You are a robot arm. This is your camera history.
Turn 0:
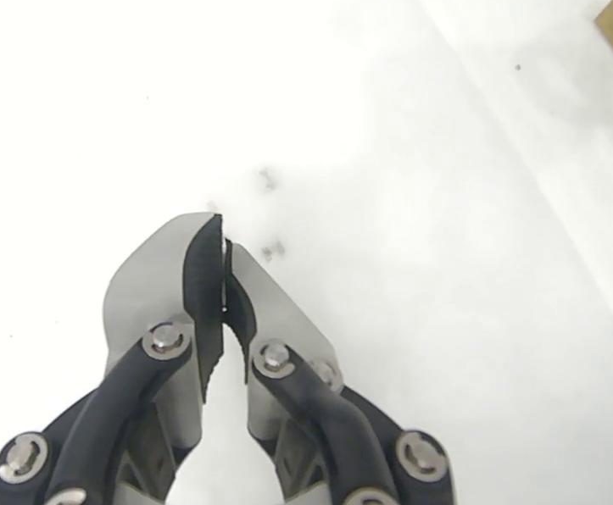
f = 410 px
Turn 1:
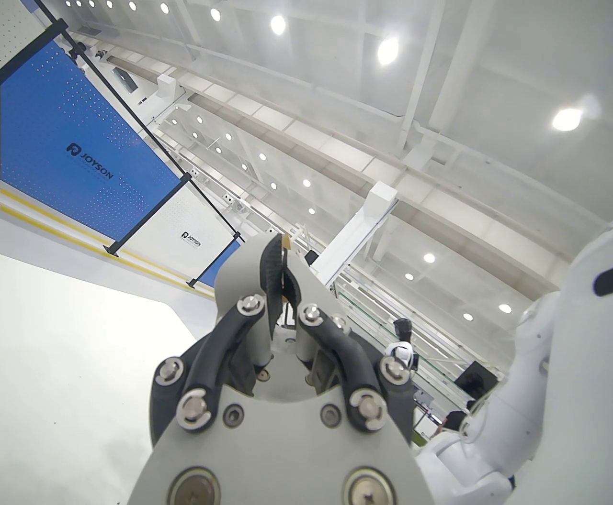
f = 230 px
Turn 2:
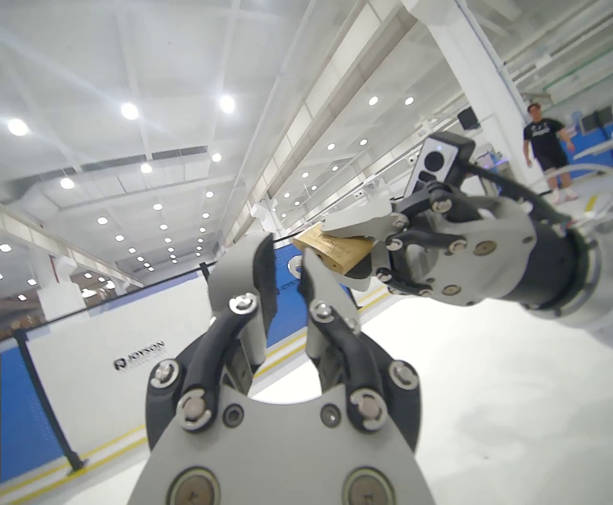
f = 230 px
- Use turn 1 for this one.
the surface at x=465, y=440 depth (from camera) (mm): 405
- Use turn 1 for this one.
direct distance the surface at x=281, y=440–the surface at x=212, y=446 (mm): 19
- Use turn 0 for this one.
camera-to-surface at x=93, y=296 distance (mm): 169
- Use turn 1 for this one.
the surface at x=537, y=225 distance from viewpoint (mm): 3958
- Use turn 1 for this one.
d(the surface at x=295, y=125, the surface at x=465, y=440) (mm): 6782
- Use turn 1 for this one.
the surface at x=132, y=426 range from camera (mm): 313
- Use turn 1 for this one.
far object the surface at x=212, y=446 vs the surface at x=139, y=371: surface at x=139, y=371
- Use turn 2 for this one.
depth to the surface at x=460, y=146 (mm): 180
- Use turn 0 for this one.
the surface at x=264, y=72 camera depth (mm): 163
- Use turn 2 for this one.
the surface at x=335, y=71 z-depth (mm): 6171
